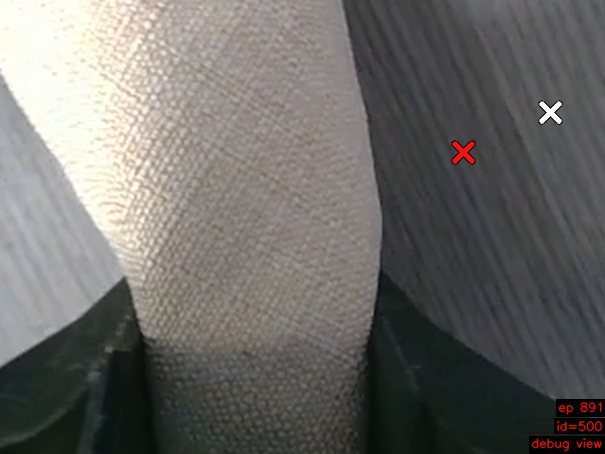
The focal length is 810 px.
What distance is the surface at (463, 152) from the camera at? I'd say 0.135 metres.
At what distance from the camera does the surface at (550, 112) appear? About 0.127 metres.
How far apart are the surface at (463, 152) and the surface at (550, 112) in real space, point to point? 0.015 metres
